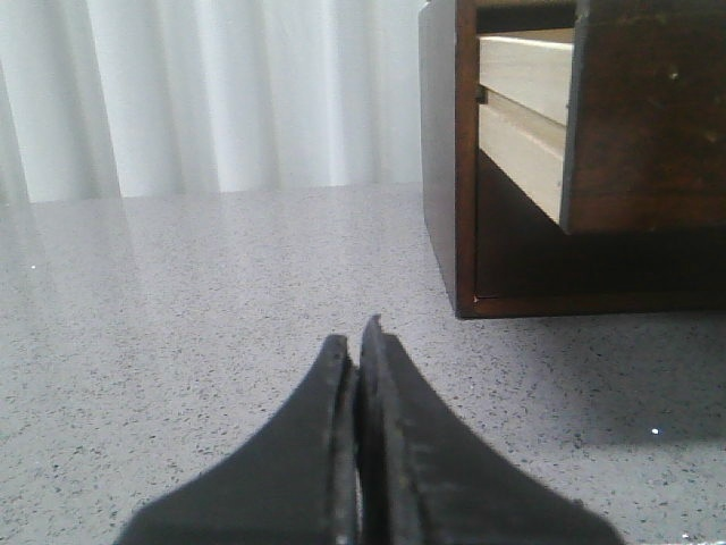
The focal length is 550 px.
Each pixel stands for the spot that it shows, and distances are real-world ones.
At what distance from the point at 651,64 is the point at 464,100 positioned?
0.165 meters

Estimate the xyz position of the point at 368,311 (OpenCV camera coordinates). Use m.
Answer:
(0.003, 0.045, 0.389)

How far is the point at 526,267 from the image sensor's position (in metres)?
0.356

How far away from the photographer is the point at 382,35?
2.323 ft

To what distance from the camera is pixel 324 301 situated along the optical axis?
1.348ft

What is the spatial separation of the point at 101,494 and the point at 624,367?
0.264m

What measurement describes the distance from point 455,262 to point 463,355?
6.3cm

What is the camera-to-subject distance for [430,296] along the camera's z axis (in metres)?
0.407

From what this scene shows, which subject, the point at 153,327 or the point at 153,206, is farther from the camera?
the point at 153,206

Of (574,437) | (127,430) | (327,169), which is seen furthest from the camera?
(327,169)

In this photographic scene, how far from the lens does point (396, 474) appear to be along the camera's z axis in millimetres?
68

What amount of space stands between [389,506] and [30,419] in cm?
29.0

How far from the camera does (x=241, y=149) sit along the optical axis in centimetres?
75.3

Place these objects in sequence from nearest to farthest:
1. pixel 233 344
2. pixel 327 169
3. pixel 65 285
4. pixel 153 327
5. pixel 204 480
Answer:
pixel 204 480, pixel 233 344, pixel 153 327, pixel 65 285, pixel 327 169

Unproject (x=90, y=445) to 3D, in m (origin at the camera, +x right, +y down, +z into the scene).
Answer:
(-0.131, 0.095, 0.269)

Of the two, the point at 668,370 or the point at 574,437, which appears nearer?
the point at 574,437

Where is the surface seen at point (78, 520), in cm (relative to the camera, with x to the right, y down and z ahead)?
(-11.4, 10.9, 22.4)

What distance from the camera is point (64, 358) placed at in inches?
13.93

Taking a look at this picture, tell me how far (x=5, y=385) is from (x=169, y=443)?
132 mm

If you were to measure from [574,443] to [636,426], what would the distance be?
34 mm

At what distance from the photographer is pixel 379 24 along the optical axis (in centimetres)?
70.3

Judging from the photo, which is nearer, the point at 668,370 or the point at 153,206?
the point at 668,370

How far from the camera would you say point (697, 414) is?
0.861ft
